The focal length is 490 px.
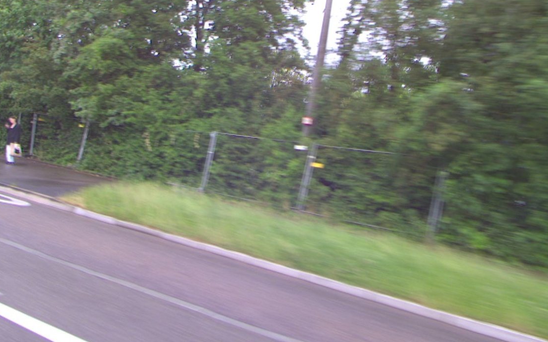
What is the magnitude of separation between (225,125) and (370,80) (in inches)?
187

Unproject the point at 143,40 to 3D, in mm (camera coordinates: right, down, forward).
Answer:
(-4777, -4586, 17439)

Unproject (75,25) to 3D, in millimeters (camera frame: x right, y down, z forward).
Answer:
(-7509, -5279, 17939)

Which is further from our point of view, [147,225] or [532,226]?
[532,226]

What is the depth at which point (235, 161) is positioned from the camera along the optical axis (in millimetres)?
16030

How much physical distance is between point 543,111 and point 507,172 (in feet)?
4.90

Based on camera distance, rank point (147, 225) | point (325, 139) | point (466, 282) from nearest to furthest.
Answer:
point (466, 282), point (147, 225), point (325, 139)

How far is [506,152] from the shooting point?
10.5 metres

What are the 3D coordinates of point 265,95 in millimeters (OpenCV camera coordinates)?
(-348, -2752, 18450)

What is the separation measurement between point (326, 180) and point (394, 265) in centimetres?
619

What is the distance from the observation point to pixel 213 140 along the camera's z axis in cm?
1548

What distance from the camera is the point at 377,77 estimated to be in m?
13.7

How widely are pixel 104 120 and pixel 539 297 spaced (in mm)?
15980

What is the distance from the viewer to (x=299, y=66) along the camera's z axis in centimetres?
1734

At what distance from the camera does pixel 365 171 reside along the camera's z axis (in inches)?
516

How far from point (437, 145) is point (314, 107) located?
512cm

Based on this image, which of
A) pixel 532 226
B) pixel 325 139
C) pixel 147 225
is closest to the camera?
pixel 147 225

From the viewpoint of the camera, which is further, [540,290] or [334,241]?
[334,241]

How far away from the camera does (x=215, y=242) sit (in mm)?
8249

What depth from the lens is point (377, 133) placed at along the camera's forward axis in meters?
14.3

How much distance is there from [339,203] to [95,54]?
10109mm

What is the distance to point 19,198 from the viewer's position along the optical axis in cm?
1118

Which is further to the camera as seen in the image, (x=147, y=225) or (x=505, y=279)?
(x=147, y=225)
